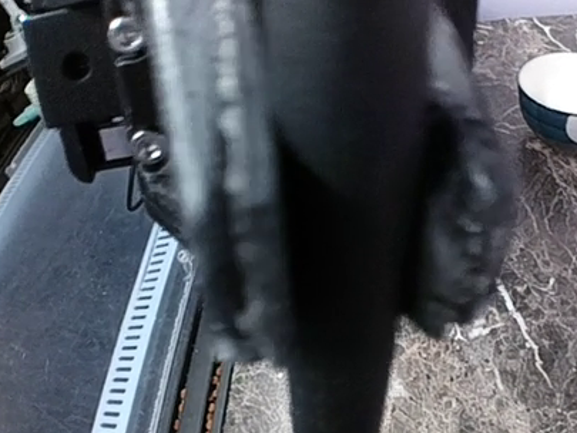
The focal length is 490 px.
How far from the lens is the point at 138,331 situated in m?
0.435

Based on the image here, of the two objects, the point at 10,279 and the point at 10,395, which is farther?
the point at 10,279

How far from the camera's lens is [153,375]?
0.397 m

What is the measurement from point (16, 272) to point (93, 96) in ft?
1.854

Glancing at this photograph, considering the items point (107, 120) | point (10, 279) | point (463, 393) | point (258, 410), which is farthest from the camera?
point (10, 279)

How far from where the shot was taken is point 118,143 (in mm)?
113

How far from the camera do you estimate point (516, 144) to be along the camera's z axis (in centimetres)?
44.9

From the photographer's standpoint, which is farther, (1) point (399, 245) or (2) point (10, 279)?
(2) point (10, 279)

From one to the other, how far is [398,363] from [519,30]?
50.5 centimetres

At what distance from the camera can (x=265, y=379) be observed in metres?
0.366

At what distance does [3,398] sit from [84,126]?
18.14 inches

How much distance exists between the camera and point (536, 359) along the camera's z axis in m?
0.305

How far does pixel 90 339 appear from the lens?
0.447 meters

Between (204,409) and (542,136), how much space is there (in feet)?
1.280

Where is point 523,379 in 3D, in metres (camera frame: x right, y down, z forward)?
(0.163, 0.113, 0.299)

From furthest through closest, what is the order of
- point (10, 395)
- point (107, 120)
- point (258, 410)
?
point (10, 395)
point (258, 410)
point (107, 120)

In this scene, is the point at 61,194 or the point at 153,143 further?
the point at 61,194

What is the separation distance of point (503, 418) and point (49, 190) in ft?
2.156

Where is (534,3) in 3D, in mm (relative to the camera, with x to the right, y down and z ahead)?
(369, -333, 634)

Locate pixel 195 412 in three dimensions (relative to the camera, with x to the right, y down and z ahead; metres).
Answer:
(-0.076, 0.155, 0.364)

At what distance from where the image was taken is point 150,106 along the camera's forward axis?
87 millimetres

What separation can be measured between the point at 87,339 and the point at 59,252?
159 millimetres

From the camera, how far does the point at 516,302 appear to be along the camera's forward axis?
340 millimetres
